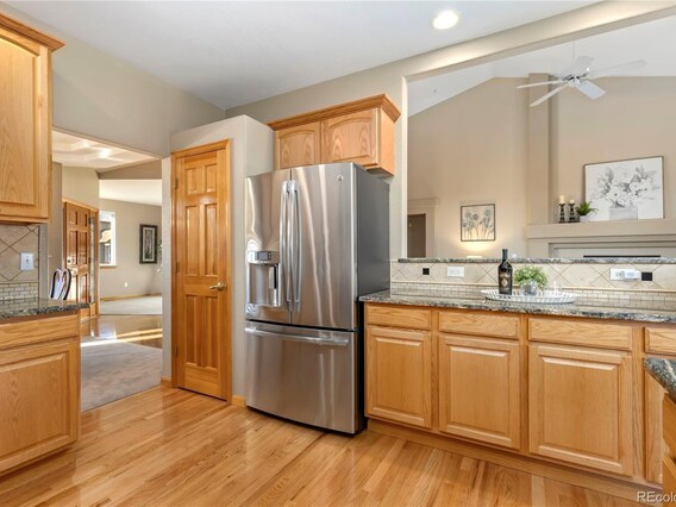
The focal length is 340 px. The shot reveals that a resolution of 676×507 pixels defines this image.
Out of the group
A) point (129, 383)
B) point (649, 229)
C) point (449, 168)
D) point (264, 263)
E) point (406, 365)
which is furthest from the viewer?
point (449, 168)

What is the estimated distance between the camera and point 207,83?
3268 millimetres

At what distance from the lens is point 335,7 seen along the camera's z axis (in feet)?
7.58

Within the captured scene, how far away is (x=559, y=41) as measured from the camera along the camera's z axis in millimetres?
2470

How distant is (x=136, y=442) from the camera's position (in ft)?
7.16

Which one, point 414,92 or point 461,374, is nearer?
point 461,374

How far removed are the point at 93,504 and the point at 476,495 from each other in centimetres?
189

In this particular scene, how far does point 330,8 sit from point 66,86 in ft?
6.59

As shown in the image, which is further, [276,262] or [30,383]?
[276,262]

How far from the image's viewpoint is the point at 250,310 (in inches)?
104

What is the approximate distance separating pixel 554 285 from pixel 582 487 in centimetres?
115

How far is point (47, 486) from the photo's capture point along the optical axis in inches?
68.7

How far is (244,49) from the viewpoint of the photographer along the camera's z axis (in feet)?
9.04

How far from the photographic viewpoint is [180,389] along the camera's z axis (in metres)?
3.06

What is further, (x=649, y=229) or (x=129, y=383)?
(x=649, y=229)

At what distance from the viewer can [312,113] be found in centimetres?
286

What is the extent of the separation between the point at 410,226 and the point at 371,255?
4.27 meters

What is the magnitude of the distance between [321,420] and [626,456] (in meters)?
1.65

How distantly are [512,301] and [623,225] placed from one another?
4.24 metres

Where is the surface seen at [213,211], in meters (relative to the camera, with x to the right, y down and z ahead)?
(-1.09, -0.37, 2.94)

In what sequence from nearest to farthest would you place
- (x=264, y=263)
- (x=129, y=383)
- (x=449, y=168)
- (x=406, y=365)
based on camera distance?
1. (x=406, y=365)
2. (x=264, y=263)
3. (x=129, y=383)
4. (x=449, y=168)

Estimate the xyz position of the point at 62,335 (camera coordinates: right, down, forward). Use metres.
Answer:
(-1.55, 0.46, 1.88)

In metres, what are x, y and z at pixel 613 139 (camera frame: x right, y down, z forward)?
(4.13, -1.70, 5.15)
